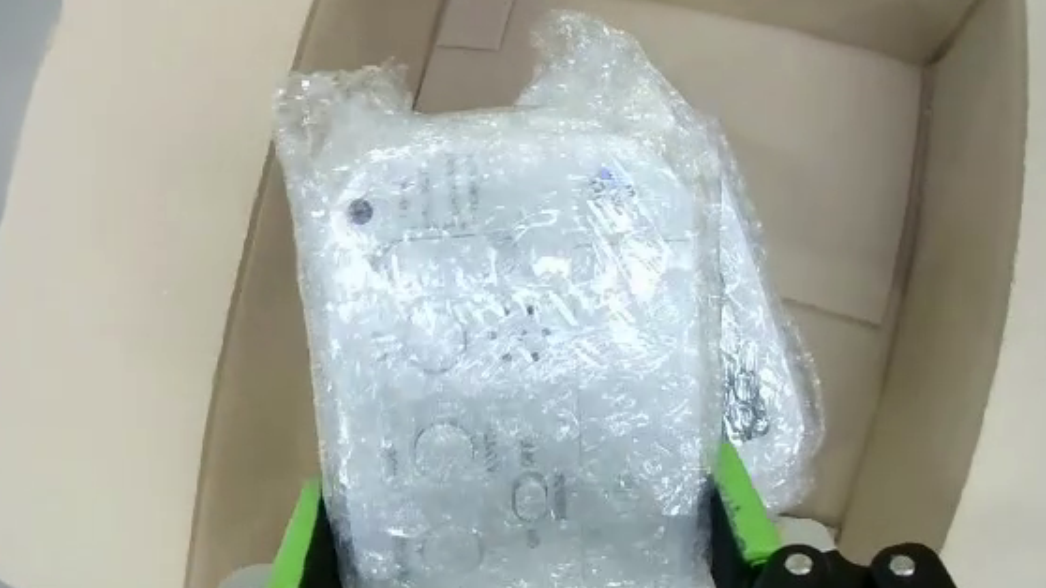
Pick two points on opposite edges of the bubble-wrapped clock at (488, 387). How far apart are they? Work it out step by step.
Actual size ≈ 7.4 cm
Endpoints: (315, 402), (716, 368)
Apparent size = sqrt((716 - 315)^2 + (402 - 368)^2) = 402 px
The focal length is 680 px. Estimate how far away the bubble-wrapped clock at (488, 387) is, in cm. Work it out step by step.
Depth = focal length * actual size / apparent size = 680 * 7.4 / 402 = 12.5 cm
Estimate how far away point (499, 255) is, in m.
0.114
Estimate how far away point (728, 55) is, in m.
0.287
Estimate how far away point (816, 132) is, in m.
0.274
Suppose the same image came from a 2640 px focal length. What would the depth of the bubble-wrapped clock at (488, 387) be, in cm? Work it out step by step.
Depth = focal length * actual size / apparent size = 2640 * 7.4 / 402 = 48.6 cm
